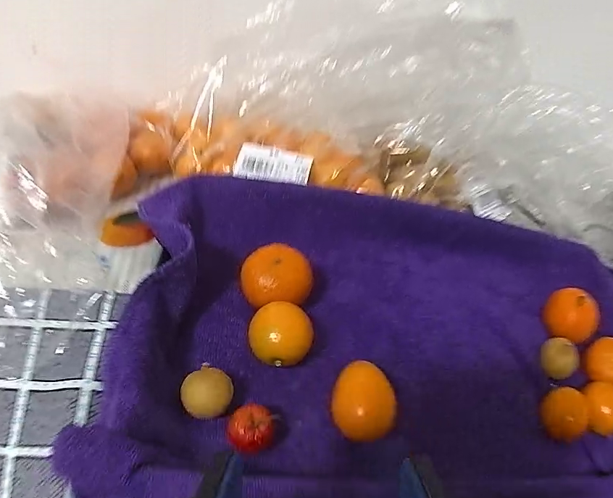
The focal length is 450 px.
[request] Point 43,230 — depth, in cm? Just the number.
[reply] 25.7
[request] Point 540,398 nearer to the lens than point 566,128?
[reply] Yep
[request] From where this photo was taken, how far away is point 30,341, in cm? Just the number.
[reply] 22.2
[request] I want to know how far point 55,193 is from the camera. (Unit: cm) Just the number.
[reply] 26.3
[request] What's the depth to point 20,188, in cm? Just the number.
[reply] 25.4
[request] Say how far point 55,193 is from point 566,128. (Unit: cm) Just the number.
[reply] 42.3
